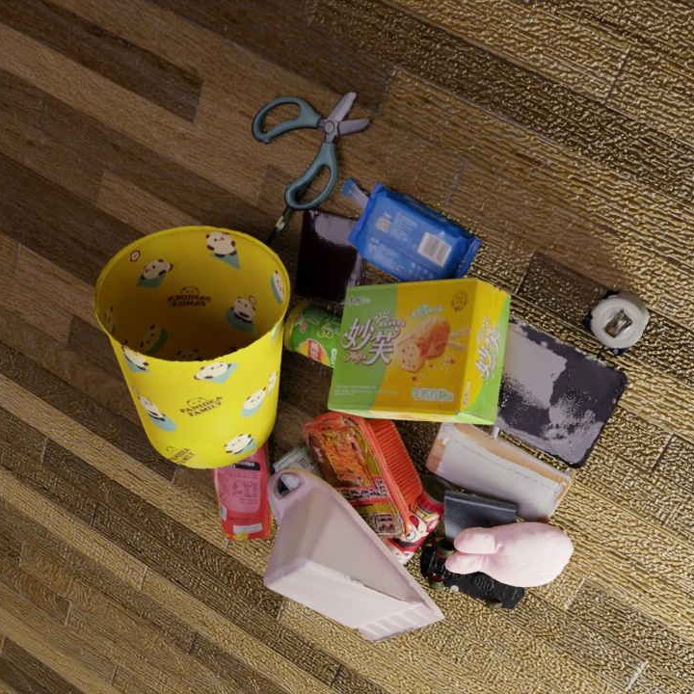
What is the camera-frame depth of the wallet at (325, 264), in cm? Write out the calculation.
Opposite edges: (330, 213), (330, 305)
Actual size parallel to the image plane ≈ 12.3 cm
Size in pixels = 305 - 213 = 92 px
Focal length ≈ 880 px
Depth = focal length * actual size / size in pixels = 880 * 12.3 / 92 = 117.7 cm
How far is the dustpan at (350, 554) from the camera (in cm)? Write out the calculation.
Opposite edges: (273, 475), (408, 631)
Actual size parallel to the image plane ≈ 29.1 cm
Size in pixels = sqrt((408 - 273)^2 + (631 - 475)^2) = 206 px
Depth = focal length * actual size / size in pixels = 880 * 29.1 / 206 = 124.3 cm
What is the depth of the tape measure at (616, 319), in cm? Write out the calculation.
Opposite edges: (638, 298), (599, 342)
Actual size parallel to the image plane ≈ 7.0 cm
Size in pixels = sqrt((638 - 599)^2 + (342 - 298)^2) = 59 px
Depth = focal length * actual size / size in pixels = 880 * 7.0 / 59 = 104.4 cm
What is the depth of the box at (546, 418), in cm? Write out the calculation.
Opposite edges: (563, 342), (480, 495)
Actual size parallel to the image plane ≈ 21.3 cm
Size in pixels = sqrt((563 - 480)^2 + (495 - 342)^2) = 174 px
Depth = focal length * actual size / size in pixels = 880 * 21.3 / 174 = 107.7 cm
